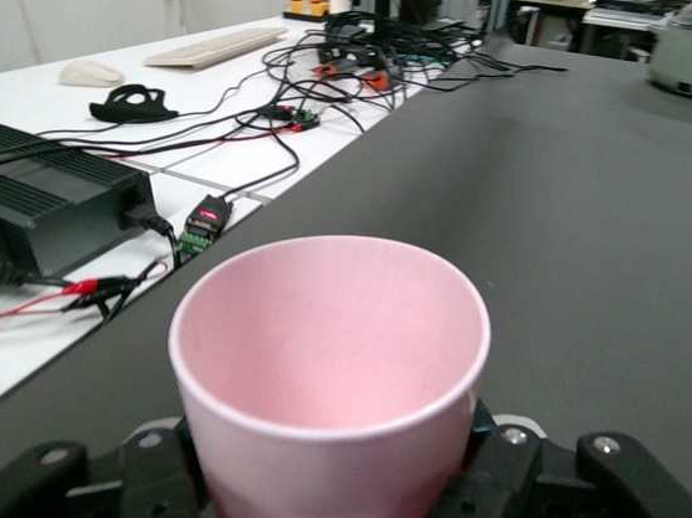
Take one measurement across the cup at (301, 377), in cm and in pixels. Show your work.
True span ≈ 5.9 cm
Endpoints: (177, 377), (478, 377)
Span in the image = 478 - 177 = 301 px
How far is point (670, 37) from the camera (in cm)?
105.3
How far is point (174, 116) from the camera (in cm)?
74.9
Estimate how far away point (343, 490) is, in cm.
8.6
